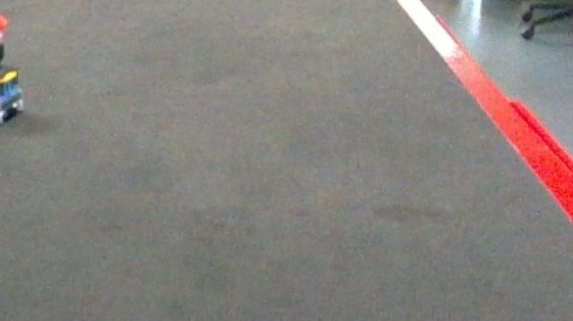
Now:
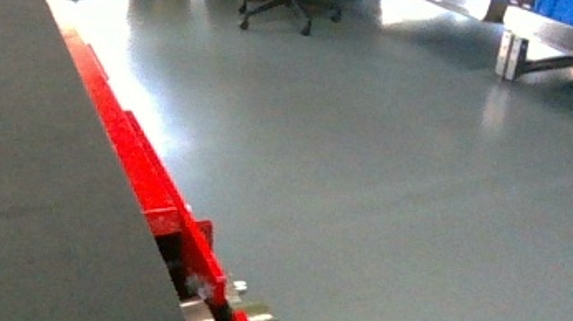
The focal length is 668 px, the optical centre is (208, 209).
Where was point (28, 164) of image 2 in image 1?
[400, 150]
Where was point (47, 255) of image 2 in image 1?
[461, 283]
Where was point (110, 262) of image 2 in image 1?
[563, 313]
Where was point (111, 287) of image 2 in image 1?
out of view
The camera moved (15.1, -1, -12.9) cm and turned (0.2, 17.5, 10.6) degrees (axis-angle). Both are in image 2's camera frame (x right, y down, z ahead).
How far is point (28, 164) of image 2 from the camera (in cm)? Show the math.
Same point in image 1: (400, 150)
Lens distortion: small
Corrected for the turn = (400, 150) rotated by (-0.2, -17.5, -10.6) degrees = (179, 140)
Disparity in x = 179 - 28 = 151 px
Pixels from centre = 179 - 208 = -29 px
Depth = (focal length · move right - pixels from centre · move ahead) / disparity = (668 · 15.1 - (-29) · (-12.9)) / 151 = (10086.8 - 374.1) / 151 = 9712.7 / 151 = 64.3 cm
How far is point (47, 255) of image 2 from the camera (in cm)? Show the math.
Same point in image 1: (461, 283)
Lens distortion: small
Corrected for the turn = (461, 283) rotated by (-0.2, -17.5, -10.6) degrees = (256, 254)
Disparity in x = 256 - 47 = 209 px
Pixels from centre = 256 - 208 = 48 px
Depth = (focal length · move right - pixels from centre · move ahead) / disparity = (668 · 15.1 - 48 · (-12.9)) / 209 = (10086.8 - (-619.2)) / 209 = 10706 / 209 = 51.2 cm
